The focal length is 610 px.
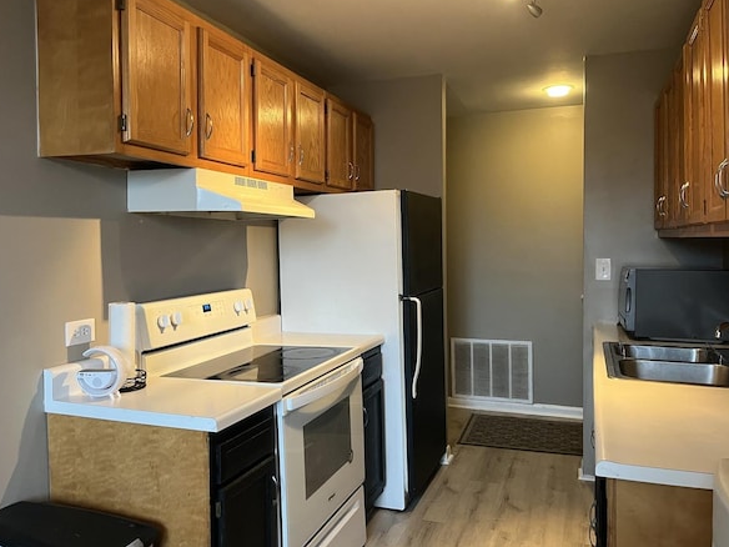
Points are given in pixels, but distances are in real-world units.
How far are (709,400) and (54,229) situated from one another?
205cm

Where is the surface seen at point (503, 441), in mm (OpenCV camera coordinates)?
(944, 1139, 4125)

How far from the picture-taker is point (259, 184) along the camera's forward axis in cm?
245

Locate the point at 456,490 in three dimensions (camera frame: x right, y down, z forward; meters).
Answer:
(0.50, 1.18, 3.32)

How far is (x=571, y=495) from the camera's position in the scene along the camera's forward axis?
10.6ft

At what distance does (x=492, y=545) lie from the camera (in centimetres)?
273

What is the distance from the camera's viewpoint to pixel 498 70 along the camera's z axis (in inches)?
143

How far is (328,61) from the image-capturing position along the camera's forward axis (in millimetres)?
3423

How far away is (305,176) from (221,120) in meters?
0.72

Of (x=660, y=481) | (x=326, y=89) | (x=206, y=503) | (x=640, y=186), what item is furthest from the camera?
(x=326, y=89)

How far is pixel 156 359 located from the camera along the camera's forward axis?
2.23 m

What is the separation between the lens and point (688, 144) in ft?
7.00

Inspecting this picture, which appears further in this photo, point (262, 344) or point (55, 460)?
point (262, 344)

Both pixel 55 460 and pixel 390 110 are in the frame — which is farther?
pixel 390 110

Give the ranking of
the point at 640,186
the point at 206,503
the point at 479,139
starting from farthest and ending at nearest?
the point at 479,139
the point at 640,186
the point at 206,503

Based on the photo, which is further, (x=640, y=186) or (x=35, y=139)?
(x=640, y=186)

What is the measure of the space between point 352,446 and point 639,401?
47.9 inches

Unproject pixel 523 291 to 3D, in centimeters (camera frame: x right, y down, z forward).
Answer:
(125, 14, 477)

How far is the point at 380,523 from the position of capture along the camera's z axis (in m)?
2.94

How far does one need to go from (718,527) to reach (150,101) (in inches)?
71.1

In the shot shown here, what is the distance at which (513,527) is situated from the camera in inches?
114

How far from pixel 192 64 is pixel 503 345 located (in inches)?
137

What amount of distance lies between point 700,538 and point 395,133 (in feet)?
9.57
